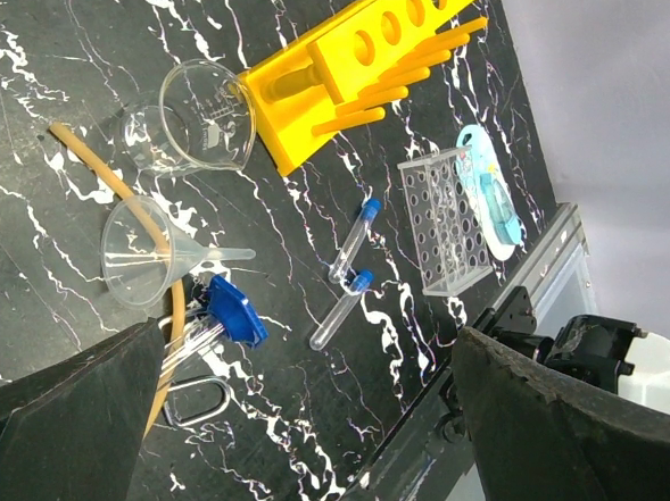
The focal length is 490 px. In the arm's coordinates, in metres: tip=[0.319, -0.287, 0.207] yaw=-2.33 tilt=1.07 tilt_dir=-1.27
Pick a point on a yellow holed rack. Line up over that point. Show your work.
Yellow holed rack: pixel (345, 71)
Where the gripper would land: (97, 300)
Offset right in the image ≈ 0.111 m
Offset up in the image ≈ 0.137 m
Image right, in the arm's axes = (cos(yaw), sin(yaw)) = (cos(-2.33), sin(-2.33)) = (-0.688, -0.725)
Image up, in the arm's axes = (-sin(yaw), cos(yaw)) = (0.725, -0.688)
Move = offset right × image right + offset up × image up = 0.111 × (-0.688, -0.725) + 0.137 × (0.725, -0.688) = (0.023, -0.175) m
Target = tip + move = (0.319, -0.287) + (0.023, -0.175) = (0.342, -0.462) m
Distance to move = √(0.023² + (-0.175)²) = 0.177 m
Lined up already (within 0.02 m)? 0.177 ≥ 0.02, so no
